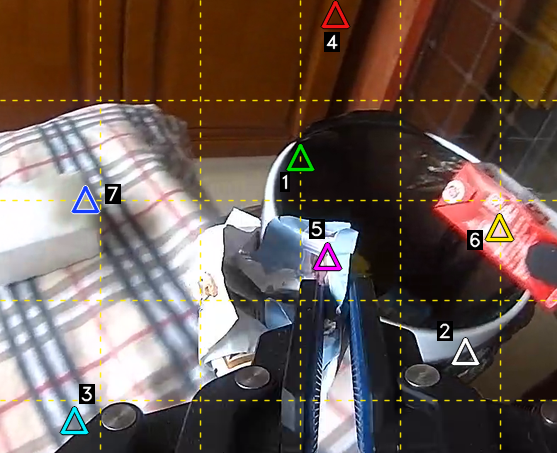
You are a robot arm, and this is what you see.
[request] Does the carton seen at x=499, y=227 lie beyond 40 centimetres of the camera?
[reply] Nope
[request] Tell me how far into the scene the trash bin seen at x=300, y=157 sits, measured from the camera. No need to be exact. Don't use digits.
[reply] Thirty-one centimetres
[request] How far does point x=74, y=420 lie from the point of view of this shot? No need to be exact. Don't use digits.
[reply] Nineteen centimetres
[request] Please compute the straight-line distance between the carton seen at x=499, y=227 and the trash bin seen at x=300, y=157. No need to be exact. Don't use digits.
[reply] Fifteen centimetres
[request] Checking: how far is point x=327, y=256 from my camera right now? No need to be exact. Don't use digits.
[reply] Thirteen centimetres
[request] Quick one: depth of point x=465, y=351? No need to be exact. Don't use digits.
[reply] Twenty-four centimetres
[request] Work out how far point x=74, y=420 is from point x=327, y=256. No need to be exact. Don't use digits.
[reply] Sixteen centimetres
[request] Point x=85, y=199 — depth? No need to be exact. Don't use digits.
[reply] Twenty-four centimetres
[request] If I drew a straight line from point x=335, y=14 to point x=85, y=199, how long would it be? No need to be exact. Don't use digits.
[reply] Seventy centimetres
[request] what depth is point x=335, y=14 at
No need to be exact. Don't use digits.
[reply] Seventy-seven centimetres
